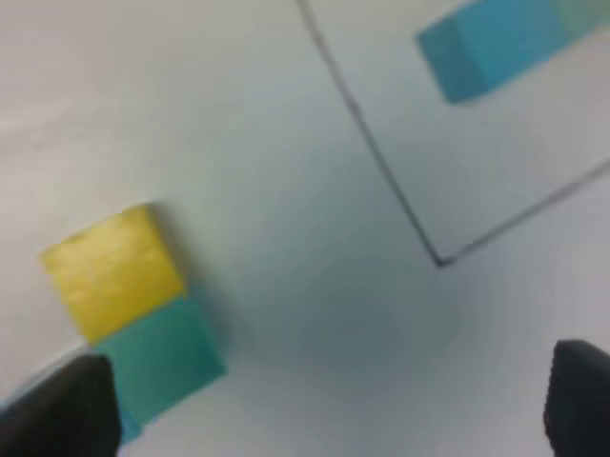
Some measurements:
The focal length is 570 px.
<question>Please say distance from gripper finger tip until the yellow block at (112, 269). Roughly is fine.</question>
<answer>14 cm</answer>
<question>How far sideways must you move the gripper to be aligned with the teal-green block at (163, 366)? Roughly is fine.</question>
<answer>left: 6 cm</answer>
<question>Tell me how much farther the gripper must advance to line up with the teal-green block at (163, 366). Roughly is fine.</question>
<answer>9 cm</answer>
